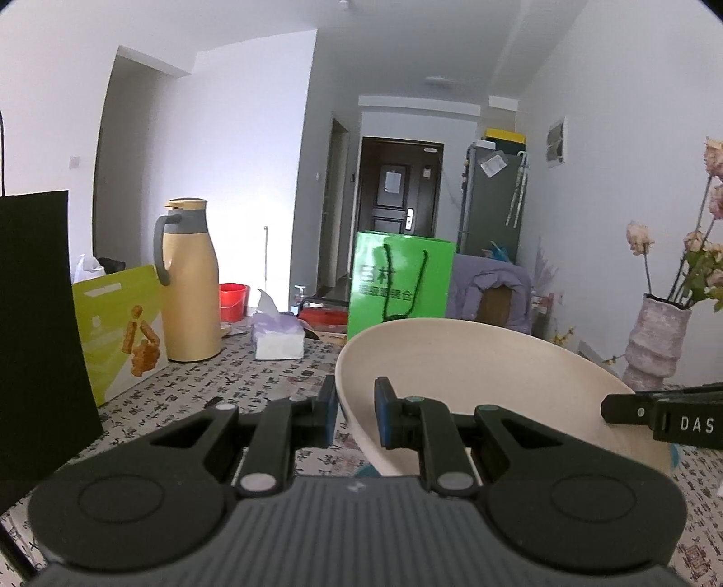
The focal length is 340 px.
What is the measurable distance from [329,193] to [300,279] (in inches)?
57.20

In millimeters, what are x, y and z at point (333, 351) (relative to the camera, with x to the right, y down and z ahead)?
(-56, 119, 777)

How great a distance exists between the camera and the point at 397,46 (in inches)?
104.65

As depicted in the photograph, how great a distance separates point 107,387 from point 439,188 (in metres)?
5.004

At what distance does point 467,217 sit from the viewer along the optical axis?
3.099 meters

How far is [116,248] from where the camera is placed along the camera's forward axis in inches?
136.55

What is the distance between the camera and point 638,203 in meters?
1.049

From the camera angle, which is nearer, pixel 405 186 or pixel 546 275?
pixel 546 275

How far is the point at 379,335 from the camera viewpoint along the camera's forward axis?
0.687 feet

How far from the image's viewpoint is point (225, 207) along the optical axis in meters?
3.025

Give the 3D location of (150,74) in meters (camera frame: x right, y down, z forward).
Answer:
(-2.515, -2.738, 2.810)

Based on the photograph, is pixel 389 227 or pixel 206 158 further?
pixel 389 227

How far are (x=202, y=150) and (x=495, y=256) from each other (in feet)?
9.901

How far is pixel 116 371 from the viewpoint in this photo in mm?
460

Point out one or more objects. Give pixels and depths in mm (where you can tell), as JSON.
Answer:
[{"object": "black bag", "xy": [36, 325]}, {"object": "large cream bowl", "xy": [479, 375], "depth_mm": 224}, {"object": "tan thermos jug", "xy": [190, 280], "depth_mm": 596}, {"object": "tissue pack", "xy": [278, 337], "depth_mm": 687}, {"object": "patterned tablecloth", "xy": [235, 384], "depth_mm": 582}, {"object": "yellow-green box", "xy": [120, 325], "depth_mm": 468}]

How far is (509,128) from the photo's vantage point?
334.8 cm

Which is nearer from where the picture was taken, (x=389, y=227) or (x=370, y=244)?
(x=370, y=244)

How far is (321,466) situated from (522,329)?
103.5 cm
